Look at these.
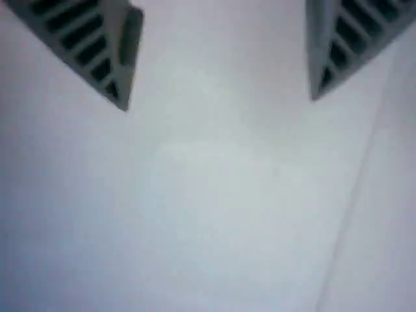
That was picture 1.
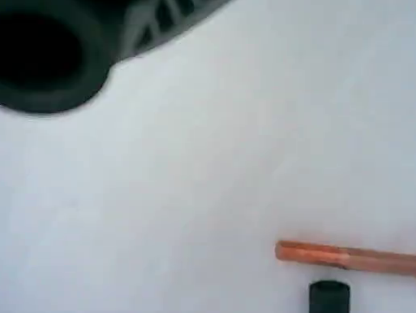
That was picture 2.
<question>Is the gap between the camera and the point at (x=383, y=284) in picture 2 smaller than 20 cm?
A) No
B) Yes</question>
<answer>A) No</answer>
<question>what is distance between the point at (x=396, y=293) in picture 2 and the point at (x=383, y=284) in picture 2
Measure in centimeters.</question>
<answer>1.2 cm</answer>
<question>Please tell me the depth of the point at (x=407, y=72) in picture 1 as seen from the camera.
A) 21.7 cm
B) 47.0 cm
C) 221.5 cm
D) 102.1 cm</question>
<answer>A) 21.7 cm</answer>
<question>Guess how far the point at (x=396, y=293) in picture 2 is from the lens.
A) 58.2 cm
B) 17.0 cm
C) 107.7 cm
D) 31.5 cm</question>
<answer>D) 31.5 cm</answer>
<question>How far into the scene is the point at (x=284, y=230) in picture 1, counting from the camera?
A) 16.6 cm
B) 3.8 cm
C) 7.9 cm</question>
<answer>A) 16.6 cm</answer>
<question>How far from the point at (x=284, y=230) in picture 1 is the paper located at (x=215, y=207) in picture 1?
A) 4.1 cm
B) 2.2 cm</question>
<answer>A) 4.1 cm</answer>
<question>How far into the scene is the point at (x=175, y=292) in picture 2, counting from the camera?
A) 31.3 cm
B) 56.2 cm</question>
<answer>A) 31.3 cm</answer>
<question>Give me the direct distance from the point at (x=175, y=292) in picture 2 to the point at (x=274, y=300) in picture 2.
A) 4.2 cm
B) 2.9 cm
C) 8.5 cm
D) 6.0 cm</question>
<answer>C) 8.5 cm</answer>
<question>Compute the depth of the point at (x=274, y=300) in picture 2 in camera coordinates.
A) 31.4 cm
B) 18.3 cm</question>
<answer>A) 31.4 cm</answer>
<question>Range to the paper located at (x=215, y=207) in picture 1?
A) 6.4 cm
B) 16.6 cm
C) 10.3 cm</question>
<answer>B) 16.6 cm</answer>
